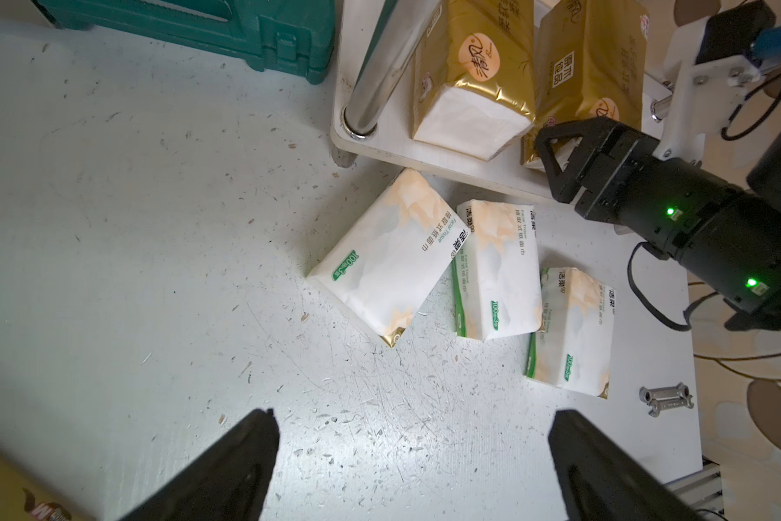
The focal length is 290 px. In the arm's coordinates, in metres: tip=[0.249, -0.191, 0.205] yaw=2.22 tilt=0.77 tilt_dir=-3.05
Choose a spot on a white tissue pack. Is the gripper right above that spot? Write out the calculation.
White tissue pack: pixel (380, 272)
Going straight down, the gripper lands at: (317, 352)
Gap right in the picture: about 0.037 m
Gap up in the picture: about 0.064 m
Picture right, in the arm's axes = (cos(yaw), sin(yaw)) = (cos(2.22), sin(2.22)) = (-0.605, 0.797)
Picture up, in the arm's axes = (-sin(yaw), cos(yaw)) = (-0.797, -0.605)
Move = gap right * picture right + gap up * picture up = 0.037 * (-0.605, 0.797) + 0.064 * (-0.797, -0.605) = (-0.073, -0.009) m
Goal = tip + move = (0.249, -0.191) + (-0.073, -0.009) = (0.176, -0.200) m
Length of the move = sqrt((-0.073)^2 + (-0.009)^2) = 0.074 m
Lined up (within 0.02 m)? 0.074 >= 0.02, so no
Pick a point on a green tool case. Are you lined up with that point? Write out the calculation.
Green tool case: pixel (276, 33)
Going straight down, the gripper lands at: (317, 352)
Gap right in the picture: about -0.053 m
Gap up in the picture: about 0.238 m
Picture right, in the arm's axes = (cos(yaw), sin(yaw)) = (cos(2.22), sin(2.22)) = (-0.605, 0.797)
Picture up, in the arm's axes = (-sin(yaw), cos(yaw)) = (-0.797, -0.605)
Move = gap right * picture right + gap up * picture up = -0.053 * (-0.605, 0.797) + 0.238 * (-0.797, -0.605) = (-0.158, -0.186) m
Goal = tip + move = (0.249, -0.191) + (-0.158, -0.186) = (0.091, -0.377) m
Length of the move = sqrt((-0.158)^2 + (-0.186)^2) = 0.244 m
Lined up (within 0.02 m)? 0.244 >= 0.02, so no
